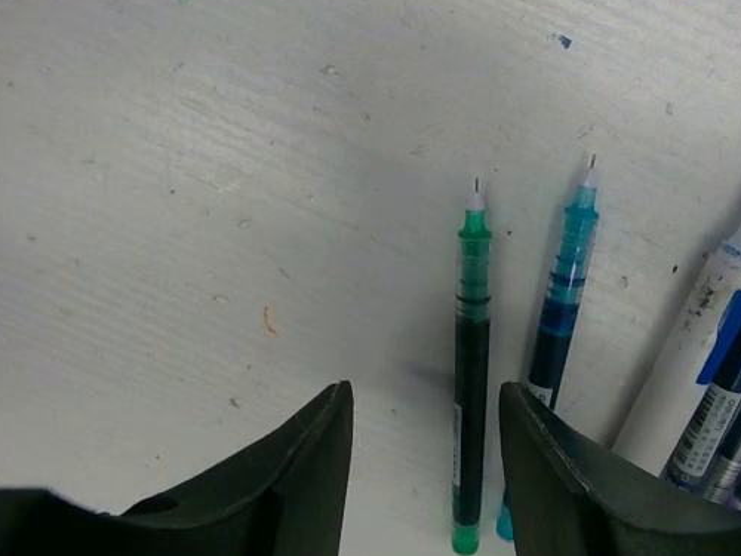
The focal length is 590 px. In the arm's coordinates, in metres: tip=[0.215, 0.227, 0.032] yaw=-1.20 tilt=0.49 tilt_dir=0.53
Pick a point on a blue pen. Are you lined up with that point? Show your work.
Blue pen: at (568, 279)
Spot straight below the gripper: (431, 332)
Gap right in the picture: about 0.036 m
Gap up in the picture: about 0.020 m
Picture right, in the arm's axes = (cos(yaw), sin(yaw)) = (cos(-1.20), sin(-1.20)) = (0.362, -0.932)
Picture up, in the arm's axes = (-sin(yaw), cos(yaw)) = (0.932, 0.362)
Move = gap right * picture right + gap up * picture up = 0.036 * (0.362, -0.932) + 0.020 * (0.932, 0.362) = (0.032, -0.026) m
Target = tip + move = (0.215, 0.227) + (0.032, -0.026) = (0.247, 0.201) m
Length of the move = sqrt(0.032^2 + (-0.026)^2) = 0.041 m
Lined up (within 0.02 m)? 0.041 >= 0.02, so no
